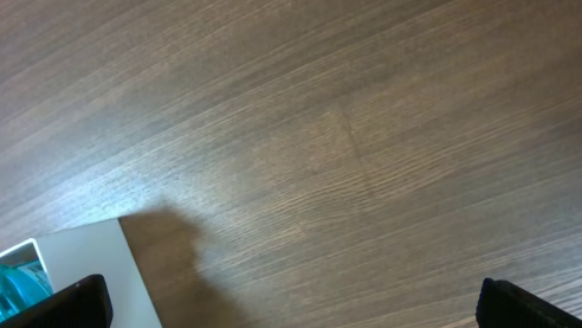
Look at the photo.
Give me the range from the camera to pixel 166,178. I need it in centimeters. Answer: Depth: 39.4 cm.
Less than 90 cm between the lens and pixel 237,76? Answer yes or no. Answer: yes
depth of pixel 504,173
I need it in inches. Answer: Around 12.7 in.
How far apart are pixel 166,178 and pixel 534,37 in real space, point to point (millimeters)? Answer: Straight line: 364 mm.
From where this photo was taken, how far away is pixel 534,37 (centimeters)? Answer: 31.5 cm, roughly.
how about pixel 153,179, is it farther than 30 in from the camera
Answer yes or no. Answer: no
